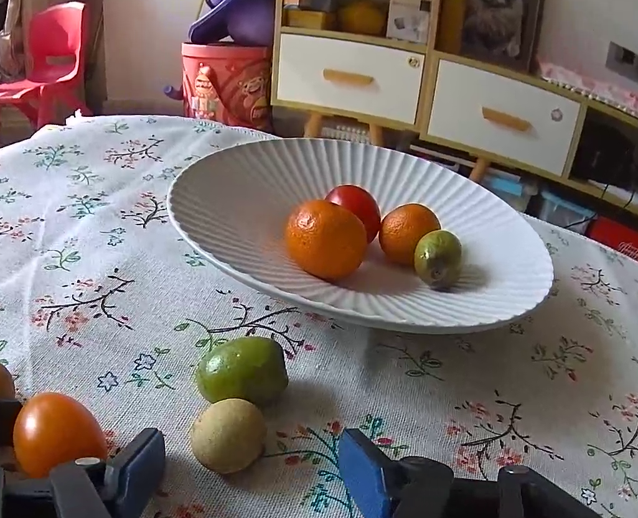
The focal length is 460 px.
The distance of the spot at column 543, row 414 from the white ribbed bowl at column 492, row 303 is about 2.2 inches.
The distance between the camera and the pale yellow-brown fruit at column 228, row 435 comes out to 5.2 inches.
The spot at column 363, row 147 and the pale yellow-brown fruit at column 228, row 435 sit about 9.6 inches from each other.
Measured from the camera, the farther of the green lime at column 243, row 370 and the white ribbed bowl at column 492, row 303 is the white ribbed bowl.
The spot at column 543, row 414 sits 7.3 inches from the camera.
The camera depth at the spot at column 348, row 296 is 7.9 inches.
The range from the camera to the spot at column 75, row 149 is 14.1 inches.
